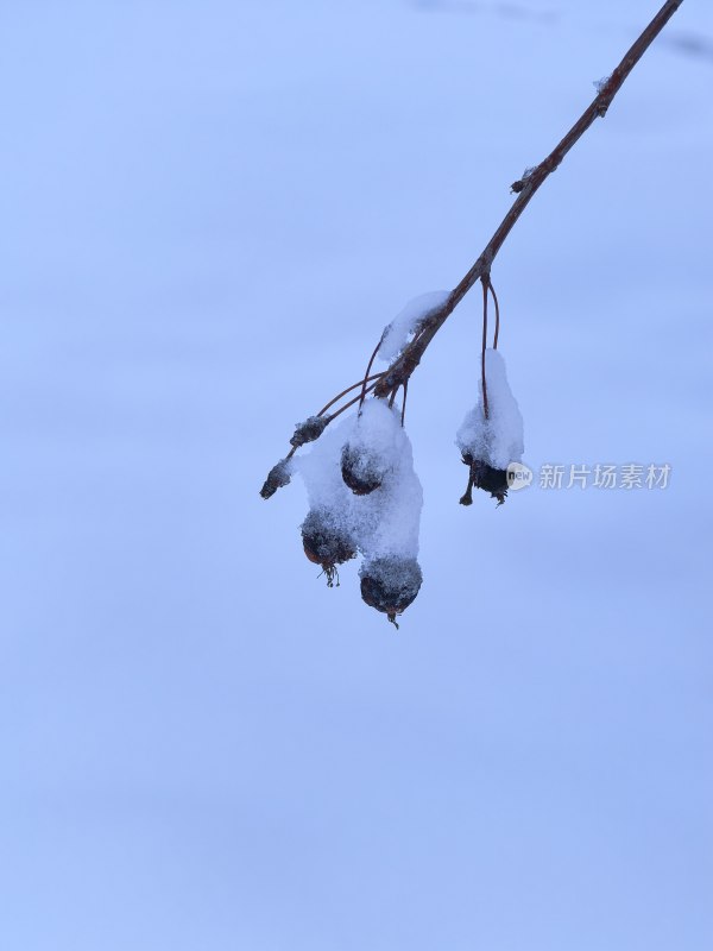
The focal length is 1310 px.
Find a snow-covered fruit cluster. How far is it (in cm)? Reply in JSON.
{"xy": [384, 464], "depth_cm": 20.5}
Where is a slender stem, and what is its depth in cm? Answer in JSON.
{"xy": [484, 346], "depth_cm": 21.9}
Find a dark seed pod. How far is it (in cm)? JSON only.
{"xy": [390, 584], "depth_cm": 21.3}
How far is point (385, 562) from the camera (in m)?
0.212
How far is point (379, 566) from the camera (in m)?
0.212
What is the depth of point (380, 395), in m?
0.203
